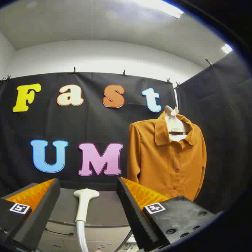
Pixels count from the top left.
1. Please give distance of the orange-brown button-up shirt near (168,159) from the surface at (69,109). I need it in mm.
876 millimetres.
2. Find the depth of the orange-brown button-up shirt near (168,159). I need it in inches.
18.7 inches.
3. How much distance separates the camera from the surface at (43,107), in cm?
85.6 centimetres.
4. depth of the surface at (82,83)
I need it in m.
1.028 metres.
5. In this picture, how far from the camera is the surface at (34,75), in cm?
86.9 centimetres.
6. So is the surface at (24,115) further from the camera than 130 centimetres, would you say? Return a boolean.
False
